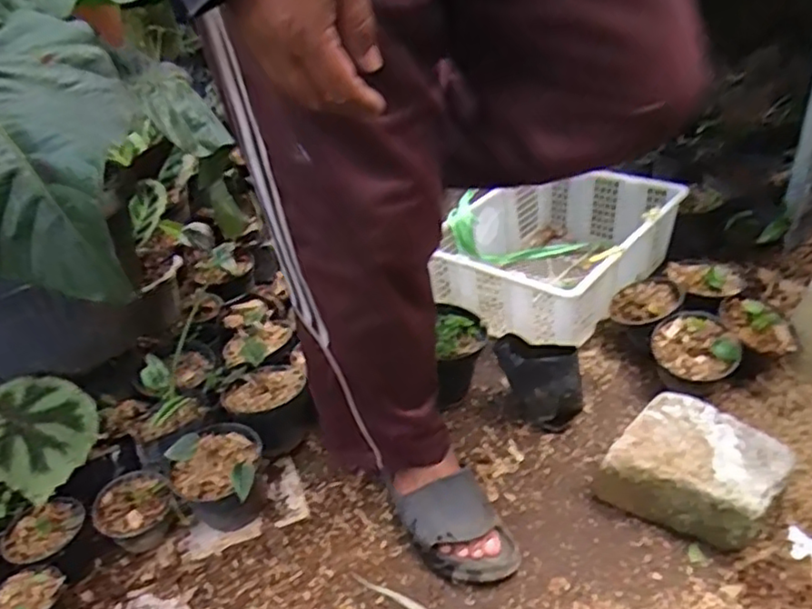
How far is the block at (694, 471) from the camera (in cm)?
91.0
